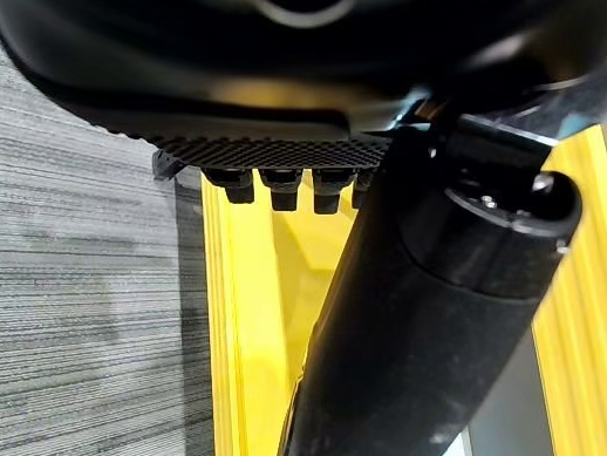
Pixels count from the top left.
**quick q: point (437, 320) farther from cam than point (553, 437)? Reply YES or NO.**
NO

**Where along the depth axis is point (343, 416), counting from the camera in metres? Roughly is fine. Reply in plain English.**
Relative to the camera, point (343, 416) sits at a depth of 0.09 m.

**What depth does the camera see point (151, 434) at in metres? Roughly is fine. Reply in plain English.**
The z-distance from the camera to point (151, 434) is 0.56 m.

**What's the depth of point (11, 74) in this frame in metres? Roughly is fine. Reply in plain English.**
Point (11, 74) appears at a camera distance of 0.52 m.

